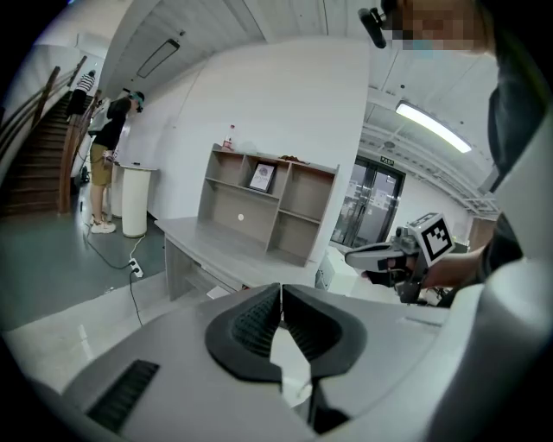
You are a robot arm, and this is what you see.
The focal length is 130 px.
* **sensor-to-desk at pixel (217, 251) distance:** 63.4 centimeters.
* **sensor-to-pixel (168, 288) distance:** 82.3 centimeters.
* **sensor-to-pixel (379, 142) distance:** 203.0 centimeters.
